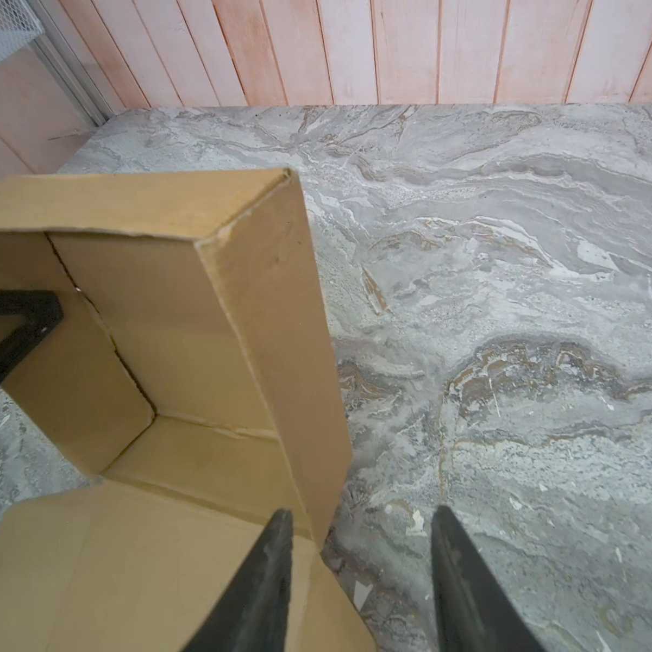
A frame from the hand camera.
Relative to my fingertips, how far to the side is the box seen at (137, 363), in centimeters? left 13.4 cm
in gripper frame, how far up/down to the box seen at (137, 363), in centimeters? down 3.6 cm
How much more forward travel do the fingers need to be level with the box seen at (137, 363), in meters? ~0.129 m
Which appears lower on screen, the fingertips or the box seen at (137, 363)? the fingertips
